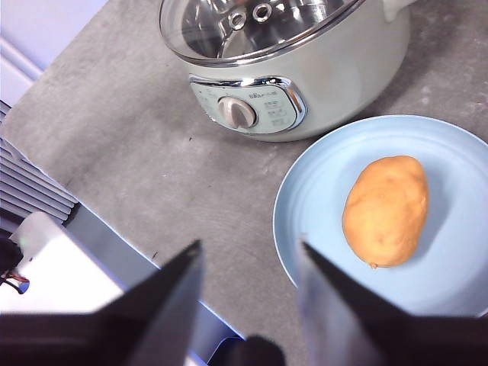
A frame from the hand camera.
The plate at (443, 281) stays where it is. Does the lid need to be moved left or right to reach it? right
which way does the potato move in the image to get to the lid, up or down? up
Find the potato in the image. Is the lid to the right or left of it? left
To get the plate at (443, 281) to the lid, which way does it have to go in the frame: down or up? up
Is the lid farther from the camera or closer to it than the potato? farther
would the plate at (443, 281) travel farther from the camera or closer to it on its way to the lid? farther
